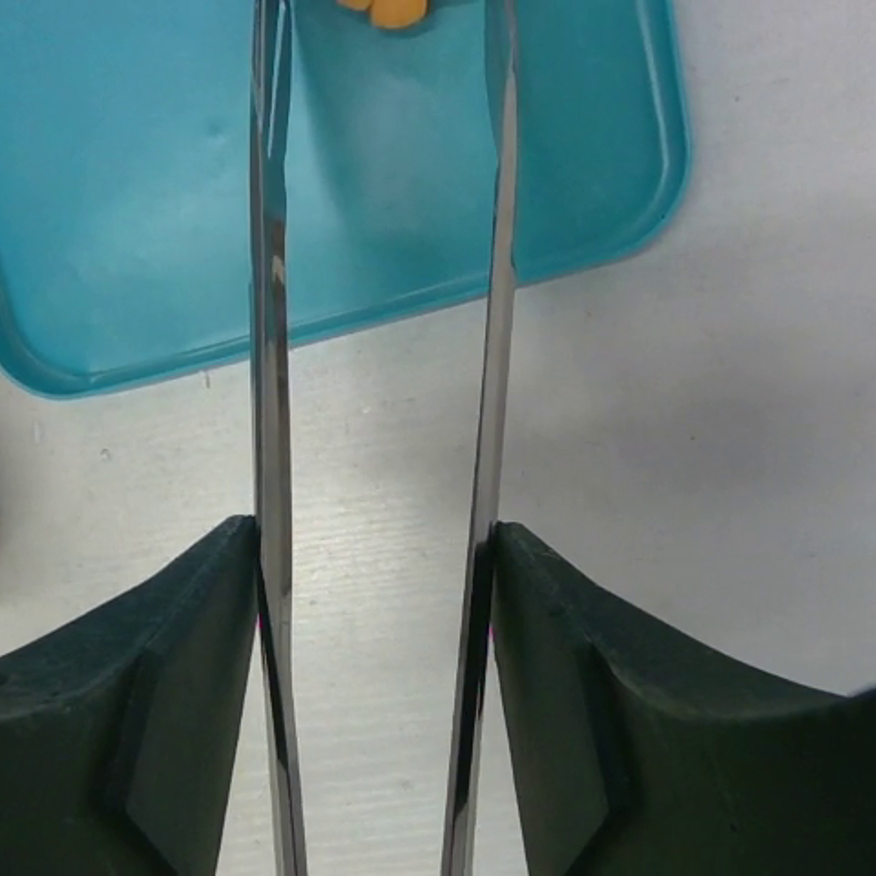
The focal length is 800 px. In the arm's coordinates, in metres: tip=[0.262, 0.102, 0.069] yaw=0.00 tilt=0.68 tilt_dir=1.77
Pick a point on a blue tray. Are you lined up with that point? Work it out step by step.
Blue tray: at (73, 99)
Where the gripper would land if lowered straight down: (414, 455)
Offset right in the picture ~ -0.090 m
Offset up in the picture ~ 0.092 m
Picture right, in the arm's axes = (cos(yaw), sin(yaw)) = (cos(0.00), sin(0.00)) = (1.000, 0.000)
Picture up, in the arm's axes = (-sin(yaw), cos(yaw)) = (0.000, 1.000)
Move = offset right * picture right + offset up * picture up = -0.090 * (1.000, 0.000) + 0.092 * (0.000, 1.000) = (-0.090, 0.092) m
Goal = tip + move = (0.262, 0.102) + (-0.090, 0.092) = (0.172, 0.194) m
Length of the move = sqrt((-0.090)**2 + 0.092**2) = 0.129 m
Lined up (within 0.02 m)? 0.129 >= 0.02, so no
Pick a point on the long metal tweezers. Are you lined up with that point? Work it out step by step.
Long metal tweezers: at (278, 44)
Where the gripper would land if lowered straight down: (414, 455)
Offset right in the picture ~ -0.034 m
Offset up in the picture ~ 0.103 m
Picture right, in the arm's axes = (cos(yaw), sin(yaw)) = (cos(0.00), sin(0.00)) = (1.000, 0.000)
Picture up, in the arm's axes = (-sin(yaw), cos(yaw)) = (0.000, 1.000)
Move = offset right * picture right + offset up * picture up = -0.034 * (1.000, 0.000) + 0.103 * (0.000, 1.000) = (-0.034, 0.103) m
Goal = tip + move = (0.262, 0.102) + (-0.034, 0.103) = (0.228, 0.205) m
Length of the move = sqrt((-0.034)**2 + 0.103**2) = 0.108 m
Lined up (within 0.02 m)? 0.108 >= 0.02, so no
